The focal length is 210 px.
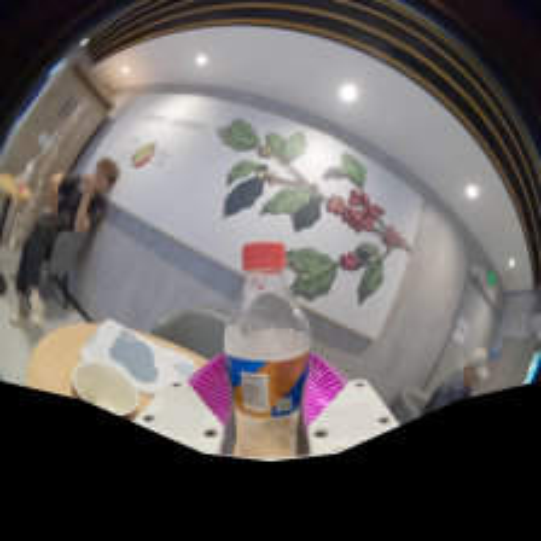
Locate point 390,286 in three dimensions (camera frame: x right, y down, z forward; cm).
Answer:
(83.0, 11.4, 130.2)

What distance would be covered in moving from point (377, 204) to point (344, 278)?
0.607m

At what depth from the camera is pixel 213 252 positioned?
4.138ft

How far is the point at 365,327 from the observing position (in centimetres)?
128.3

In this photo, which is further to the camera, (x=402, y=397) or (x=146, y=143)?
(x=146, y=143)

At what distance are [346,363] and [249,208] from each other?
122.4 cm

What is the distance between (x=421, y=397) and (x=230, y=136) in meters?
2.610

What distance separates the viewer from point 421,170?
127.0 cm

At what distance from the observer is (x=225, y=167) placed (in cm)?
129.2

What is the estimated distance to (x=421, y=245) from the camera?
53.57 inches

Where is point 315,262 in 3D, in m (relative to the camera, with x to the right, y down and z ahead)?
(0.273, -0.047, 1.280)

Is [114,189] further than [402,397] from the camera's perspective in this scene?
Yes

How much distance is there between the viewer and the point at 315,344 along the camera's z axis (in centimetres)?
129.5

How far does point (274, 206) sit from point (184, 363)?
106.8 centimetres

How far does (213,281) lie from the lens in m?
1.288

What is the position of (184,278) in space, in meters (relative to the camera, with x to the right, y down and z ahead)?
(-0.552, 0.059, 1.283)

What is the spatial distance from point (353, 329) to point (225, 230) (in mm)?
1039

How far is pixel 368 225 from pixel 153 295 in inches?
60.42

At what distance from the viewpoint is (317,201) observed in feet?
4.259

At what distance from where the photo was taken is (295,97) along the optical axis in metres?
1.276
